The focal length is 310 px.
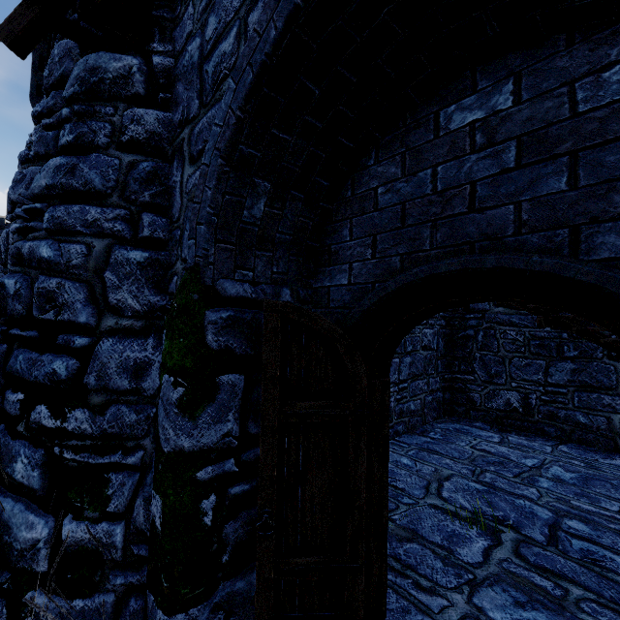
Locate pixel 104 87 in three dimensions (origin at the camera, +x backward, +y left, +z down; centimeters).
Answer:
(-302, 200, -216)

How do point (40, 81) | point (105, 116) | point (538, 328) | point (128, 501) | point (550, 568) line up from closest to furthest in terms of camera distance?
point (128, 501) → point (105, 116) → point (550, 568) → point (538, 328) → point (40, 81)

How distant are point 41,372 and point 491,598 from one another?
179 inches

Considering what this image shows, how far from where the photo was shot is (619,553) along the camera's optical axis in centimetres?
349

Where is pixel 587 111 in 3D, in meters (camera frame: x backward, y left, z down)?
(-1.54, -1.38, -0.98)

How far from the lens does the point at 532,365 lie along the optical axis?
7.41 metres

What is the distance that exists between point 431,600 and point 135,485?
284 centimetres

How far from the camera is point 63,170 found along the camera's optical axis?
2971 millimetres

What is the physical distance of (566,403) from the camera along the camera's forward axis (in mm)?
6930

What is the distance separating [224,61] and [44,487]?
360 cm

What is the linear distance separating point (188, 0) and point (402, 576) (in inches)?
230

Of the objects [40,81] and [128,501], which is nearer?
[128,501]

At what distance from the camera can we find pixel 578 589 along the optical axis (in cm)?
300

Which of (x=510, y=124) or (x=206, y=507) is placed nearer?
(x=510, y=124)

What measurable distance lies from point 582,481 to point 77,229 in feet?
25.8

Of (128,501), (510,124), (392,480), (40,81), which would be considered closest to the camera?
(510,124)

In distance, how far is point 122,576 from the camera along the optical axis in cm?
237

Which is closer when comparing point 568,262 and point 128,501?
point 568,262

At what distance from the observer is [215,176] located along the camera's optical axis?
2.07 m

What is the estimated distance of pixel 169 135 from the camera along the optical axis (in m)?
3.01

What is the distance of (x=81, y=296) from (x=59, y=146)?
1.64m

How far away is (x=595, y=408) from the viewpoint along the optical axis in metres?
6.58

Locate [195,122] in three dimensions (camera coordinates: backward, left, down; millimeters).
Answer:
(-2566, 950, -1552)
